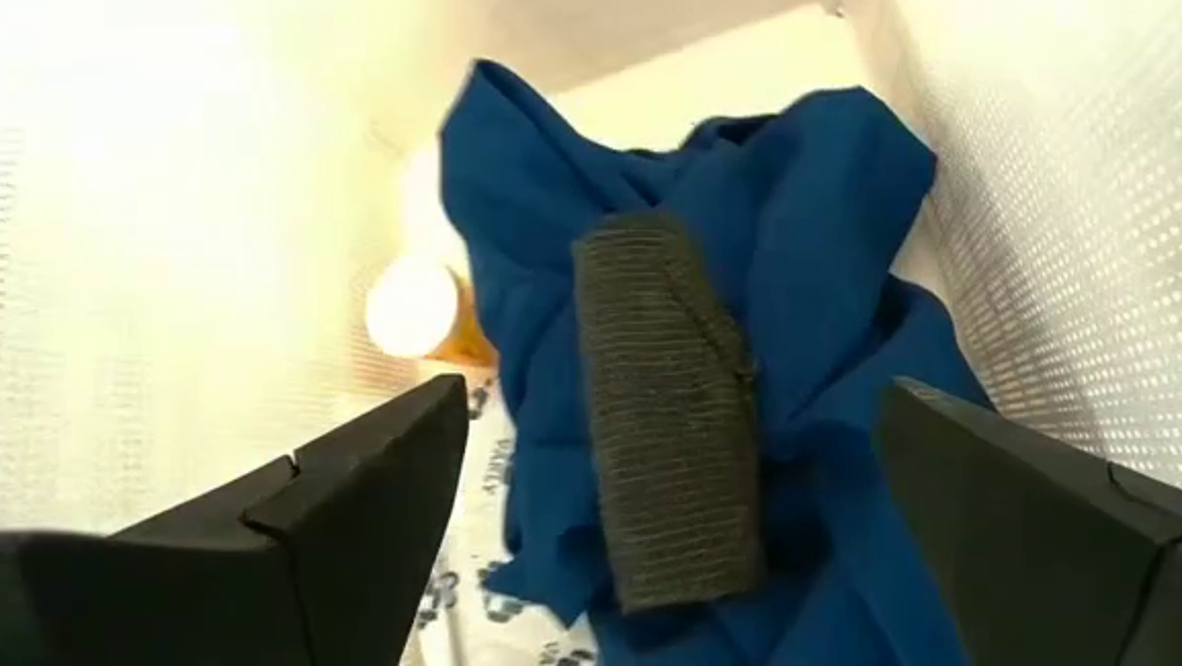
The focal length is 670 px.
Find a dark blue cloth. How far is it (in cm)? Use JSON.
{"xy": [793, 187], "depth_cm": 21.7}
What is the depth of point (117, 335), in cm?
20.5
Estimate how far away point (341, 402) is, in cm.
29.2
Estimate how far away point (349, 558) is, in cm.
7.1
